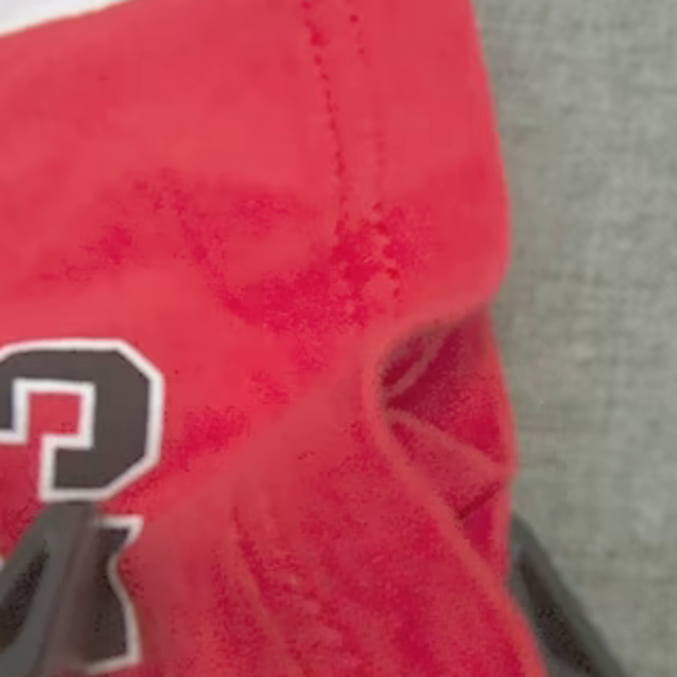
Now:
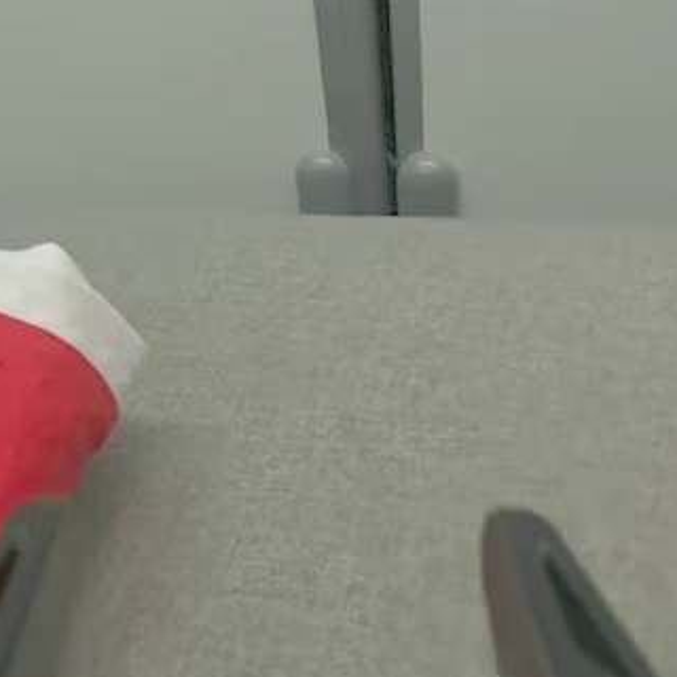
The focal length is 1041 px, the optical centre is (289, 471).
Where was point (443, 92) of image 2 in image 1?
out of view
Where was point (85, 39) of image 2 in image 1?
out of view
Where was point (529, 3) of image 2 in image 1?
out of view
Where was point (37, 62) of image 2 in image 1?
out of view
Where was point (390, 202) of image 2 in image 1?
out of view
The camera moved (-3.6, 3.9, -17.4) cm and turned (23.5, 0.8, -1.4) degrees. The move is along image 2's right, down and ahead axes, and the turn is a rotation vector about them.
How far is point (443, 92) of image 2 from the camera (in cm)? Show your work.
Match in image 1: out of view, so can't triangulate
Depth ≈ 63.9 cm
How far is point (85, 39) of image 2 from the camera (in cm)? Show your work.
Match in image 1: out of view, so can't triangulate
Depth ≈ 68.2 cm
